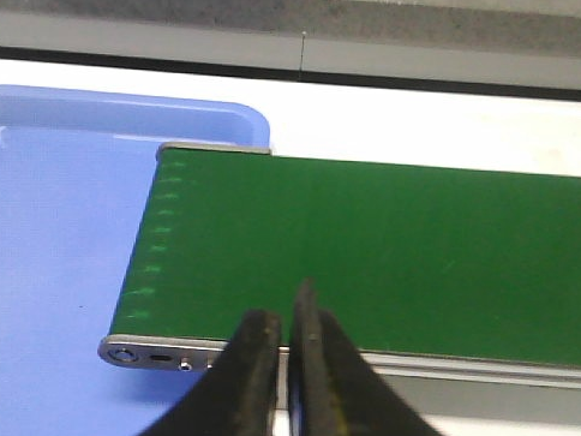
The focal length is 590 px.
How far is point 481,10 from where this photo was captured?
1.690ft

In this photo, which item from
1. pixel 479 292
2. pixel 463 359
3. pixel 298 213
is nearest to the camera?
pixel 463 359

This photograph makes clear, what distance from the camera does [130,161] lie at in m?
0.49

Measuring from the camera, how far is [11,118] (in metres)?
0.51

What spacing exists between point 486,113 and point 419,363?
33.0cm

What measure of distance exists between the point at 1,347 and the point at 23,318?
22 mm

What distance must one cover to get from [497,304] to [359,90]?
0.995 feet

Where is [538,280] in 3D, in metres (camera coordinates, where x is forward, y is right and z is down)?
(0.355, 0.148, 0.037)

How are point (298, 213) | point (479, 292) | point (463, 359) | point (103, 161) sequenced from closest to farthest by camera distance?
point (463, 359) → point (479, 292) → point (298, 213) → point (103, 161)

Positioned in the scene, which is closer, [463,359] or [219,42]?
[463,359]

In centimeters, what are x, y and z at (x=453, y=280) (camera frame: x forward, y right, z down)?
(35.1, 9.7, 3.7)

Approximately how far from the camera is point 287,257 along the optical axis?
356 mm

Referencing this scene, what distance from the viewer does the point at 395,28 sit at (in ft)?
1.75

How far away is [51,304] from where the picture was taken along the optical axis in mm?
401

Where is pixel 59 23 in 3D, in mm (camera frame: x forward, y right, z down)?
(551, -216, -182)

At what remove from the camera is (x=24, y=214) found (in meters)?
0.45

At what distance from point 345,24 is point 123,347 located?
357 millimetres

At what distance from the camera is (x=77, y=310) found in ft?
1.31

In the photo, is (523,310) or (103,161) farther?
(103,161)

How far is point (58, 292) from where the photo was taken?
407 mm

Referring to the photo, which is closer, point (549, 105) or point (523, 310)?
point (523, 310)

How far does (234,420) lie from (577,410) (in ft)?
1.21

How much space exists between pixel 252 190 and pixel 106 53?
28.0cm
